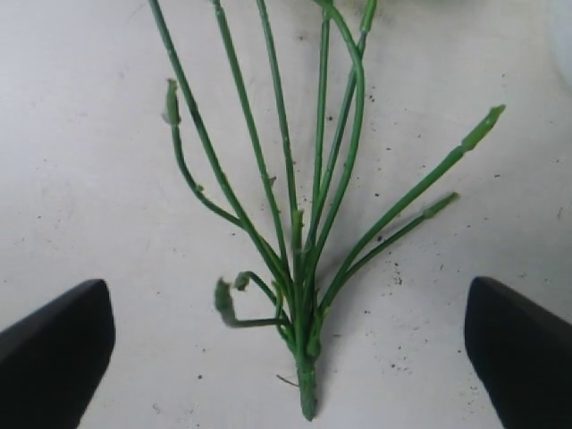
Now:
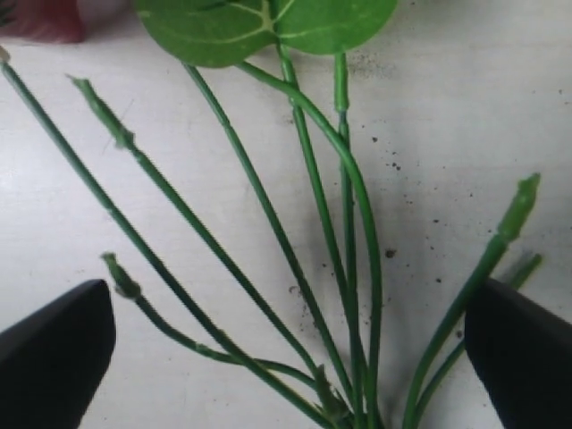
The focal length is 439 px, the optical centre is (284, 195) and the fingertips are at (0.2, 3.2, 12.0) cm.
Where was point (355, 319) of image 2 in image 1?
[321, 199]
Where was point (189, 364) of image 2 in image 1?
[160, 215]
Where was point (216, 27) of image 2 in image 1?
out of view
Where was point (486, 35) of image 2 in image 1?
[468, 18]
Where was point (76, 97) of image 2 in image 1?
out of view
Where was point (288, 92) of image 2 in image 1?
[323, 5]
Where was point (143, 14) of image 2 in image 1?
out of view
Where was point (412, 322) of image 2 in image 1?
[349, 221]
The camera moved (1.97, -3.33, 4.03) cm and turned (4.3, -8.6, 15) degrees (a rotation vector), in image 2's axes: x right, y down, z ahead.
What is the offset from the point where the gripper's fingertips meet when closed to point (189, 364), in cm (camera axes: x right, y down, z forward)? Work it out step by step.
Match in image 1: (160, 215)
Lens distortion: small
With the camera's turn undone = (160, 215) rotated by (-4.3, 8.6, -15) degrees = (241, 269)
Parallax in y = 269 − 364 = -95 px
Pixels from centre = 269 − 195 = 74 px
Depth = (focal length × move down − pixels from centre × move ahead) ÷ parallax = (439 × (-3.33) − 74 × 4.03) ÷ (-95) = (-1461.87 − 298.22) ÷ (-95) = -1760.09 ÷ (-95) = 18.5 cm
Right of the camera = (x − centre x) × depth ÷ focal length = (189 − 284) × 18.5 ÷ 439 = -4.0 cm
Down from the camera = (y − centre y) × depth ÷ focal length = (364 − 195) × 18.5 ÷ 439 = 7.1 cm
Offset = (right, down, depth) − fingertips = (-4.0, 7.1, 18.5) − (0.2, 3.2, 12.0) = (-4.2, 3.9, 6.5) cm
Between the fingers? no
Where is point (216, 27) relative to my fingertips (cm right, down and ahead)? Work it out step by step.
Match in image 1: out of view, so can't triangulate
Depth by eye ≈ 11.4 cm
Right of the camera = (x − centre x) × depth ÷ focal length = (216 − 284) × 11.4 ÷ 439 = -1.8 cm
Down from the camera = (y − centre y) × depth ÷ focal length = (27 − 195) × 11.4 ÷ 439 = -4.4 cm
Offset = (right, down, depth) − fingertips = (-1.8, -4.4, 11.4) − (0.2, 3.2, 12.0) = (-2.0, -7.6, -0.6) cm
Between the fingers? no
